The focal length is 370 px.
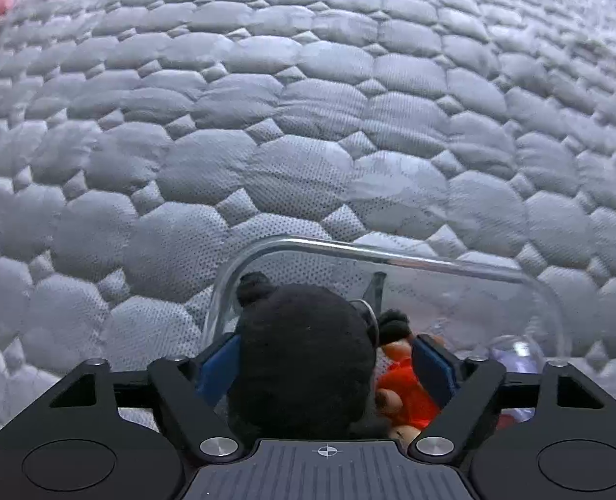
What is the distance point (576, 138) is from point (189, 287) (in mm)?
384

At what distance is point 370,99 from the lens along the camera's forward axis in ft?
0.96

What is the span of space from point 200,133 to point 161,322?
0.493 feet

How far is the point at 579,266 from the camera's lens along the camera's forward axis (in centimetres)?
23.5

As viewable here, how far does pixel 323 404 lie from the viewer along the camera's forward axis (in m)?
0.14

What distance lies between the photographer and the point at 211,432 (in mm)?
65

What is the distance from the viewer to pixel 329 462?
57 mm

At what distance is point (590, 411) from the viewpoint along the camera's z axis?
0.189ft

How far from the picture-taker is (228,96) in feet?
0.95

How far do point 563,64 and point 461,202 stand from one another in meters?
0.32

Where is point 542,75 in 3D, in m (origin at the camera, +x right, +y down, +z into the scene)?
(0.271, -0.206, 0.329)

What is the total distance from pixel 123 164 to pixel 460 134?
27.7 cm

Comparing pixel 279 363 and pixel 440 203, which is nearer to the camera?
pixel 279 363

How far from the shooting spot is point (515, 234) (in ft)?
0.81

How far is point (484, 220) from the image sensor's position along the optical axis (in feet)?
0.82

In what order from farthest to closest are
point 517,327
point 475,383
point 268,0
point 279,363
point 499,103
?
point 268,0 > point 499,103 > point 517,327 > point 279,363 > point 475,383

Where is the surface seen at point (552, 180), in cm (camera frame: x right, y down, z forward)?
(21.5, -6.2, 26.8)

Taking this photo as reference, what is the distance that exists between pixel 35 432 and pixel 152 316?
168mm

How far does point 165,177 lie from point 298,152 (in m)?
0.10

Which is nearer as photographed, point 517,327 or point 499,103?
point 517,327

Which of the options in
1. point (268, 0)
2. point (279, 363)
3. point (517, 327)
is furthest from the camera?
point (268, 0)

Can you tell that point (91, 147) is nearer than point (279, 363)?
No

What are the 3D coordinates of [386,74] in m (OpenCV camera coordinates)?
(0.072, -0.164, 0.309)
